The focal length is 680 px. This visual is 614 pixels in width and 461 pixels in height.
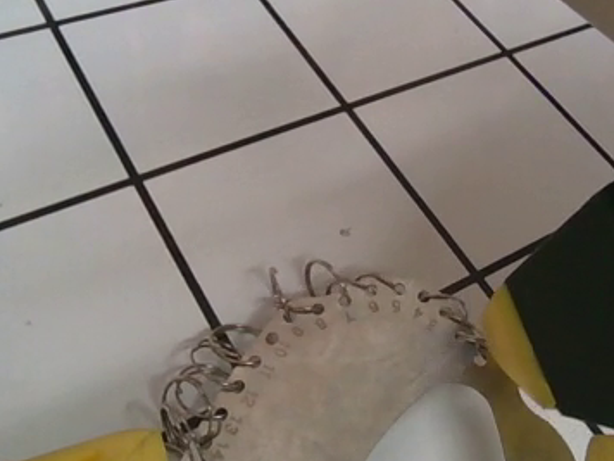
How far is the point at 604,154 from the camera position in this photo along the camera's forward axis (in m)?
0.314

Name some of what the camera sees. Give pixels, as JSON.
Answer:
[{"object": "keyring", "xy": [316, 404]}]

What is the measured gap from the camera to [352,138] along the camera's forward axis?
0.303 meters

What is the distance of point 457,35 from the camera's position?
1.156ft

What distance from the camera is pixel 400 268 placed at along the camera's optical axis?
26.7cm

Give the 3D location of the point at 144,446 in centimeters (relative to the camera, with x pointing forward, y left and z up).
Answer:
(8.8, 2.0, -2.7)

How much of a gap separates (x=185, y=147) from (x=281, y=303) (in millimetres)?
84

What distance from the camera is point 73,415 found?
0.734 ft

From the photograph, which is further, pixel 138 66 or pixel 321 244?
pixel 138 66

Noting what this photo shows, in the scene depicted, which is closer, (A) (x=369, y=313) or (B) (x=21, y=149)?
(A) (x=369, y=313)

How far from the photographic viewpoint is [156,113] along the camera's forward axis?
11.79 inches

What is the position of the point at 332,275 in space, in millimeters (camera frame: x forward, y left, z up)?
(262, -10, -17)

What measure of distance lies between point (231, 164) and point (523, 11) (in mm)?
198

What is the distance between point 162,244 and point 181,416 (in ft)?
0.222

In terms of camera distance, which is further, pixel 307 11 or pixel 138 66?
pixel 307 11

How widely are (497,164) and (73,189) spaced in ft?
0.590

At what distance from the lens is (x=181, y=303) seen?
25.0 centimetres

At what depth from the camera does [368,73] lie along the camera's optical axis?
32.8 centimetres
